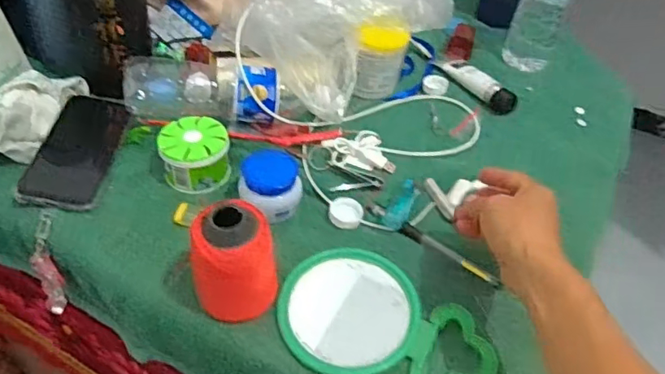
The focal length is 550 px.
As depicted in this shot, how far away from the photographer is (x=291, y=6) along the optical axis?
58.3 cm

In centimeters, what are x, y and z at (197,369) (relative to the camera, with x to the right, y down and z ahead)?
(-12.2, 16.5, 50.0)

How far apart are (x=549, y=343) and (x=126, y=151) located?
1.467 ft

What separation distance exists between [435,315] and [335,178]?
183mm

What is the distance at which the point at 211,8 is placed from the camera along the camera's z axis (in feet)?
2.340

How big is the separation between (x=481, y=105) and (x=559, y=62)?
141mm

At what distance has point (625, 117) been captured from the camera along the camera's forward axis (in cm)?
71.7

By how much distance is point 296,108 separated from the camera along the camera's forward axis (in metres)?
0.654

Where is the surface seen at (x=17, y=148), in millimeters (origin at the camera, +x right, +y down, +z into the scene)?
(-312, -38, 549)

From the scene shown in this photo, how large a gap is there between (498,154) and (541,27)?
0.223 m

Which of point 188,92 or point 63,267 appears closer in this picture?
point 63,267

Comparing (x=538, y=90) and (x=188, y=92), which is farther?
(x=538, y=90)

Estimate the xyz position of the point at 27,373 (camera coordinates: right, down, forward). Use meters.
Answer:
(-0.563, 0.344, 1.021)

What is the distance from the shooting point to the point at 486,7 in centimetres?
84.0

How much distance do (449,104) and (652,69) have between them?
5.068 ft

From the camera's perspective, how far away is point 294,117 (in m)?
0.659

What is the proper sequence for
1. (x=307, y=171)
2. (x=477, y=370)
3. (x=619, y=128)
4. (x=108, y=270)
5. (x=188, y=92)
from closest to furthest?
(x=477, y=370) < (x=108, y=270) < (x=307, y=171) < (x=188, y=92) < (x=619, y=128)

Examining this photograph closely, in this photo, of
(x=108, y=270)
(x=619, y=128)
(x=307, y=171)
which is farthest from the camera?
(x=619, y=128)

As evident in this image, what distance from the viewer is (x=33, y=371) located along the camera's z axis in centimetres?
102.5

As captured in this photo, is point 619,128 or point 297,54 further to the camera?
point 619,128

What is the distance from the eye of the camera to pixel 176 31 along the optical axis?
0.733 metres

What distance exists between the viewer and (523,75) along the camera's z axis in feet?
2.480

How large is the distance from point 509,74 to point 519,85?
0.082 ft
